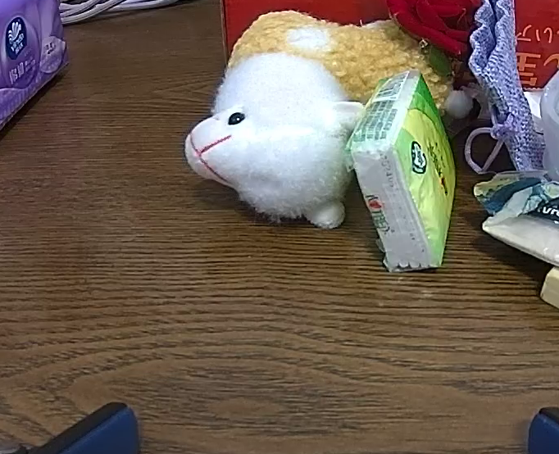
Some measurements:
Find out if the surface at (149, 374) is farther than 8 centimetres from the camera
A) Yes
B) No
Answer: A
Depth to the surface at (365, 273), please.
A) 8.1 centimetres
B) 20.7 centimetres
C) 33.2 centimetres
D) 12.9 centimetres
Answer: B
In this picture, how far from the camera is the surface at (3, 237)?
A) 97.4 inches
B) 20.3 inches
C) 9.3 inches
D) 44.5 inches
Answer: C
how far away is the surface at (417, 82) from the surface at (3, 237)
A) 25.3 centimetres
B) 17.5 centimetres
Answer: B
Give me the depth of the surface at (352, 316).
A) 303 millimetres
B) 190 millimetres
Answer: B
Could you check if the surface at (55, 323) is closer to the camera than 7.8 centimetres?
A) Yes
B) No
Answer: B
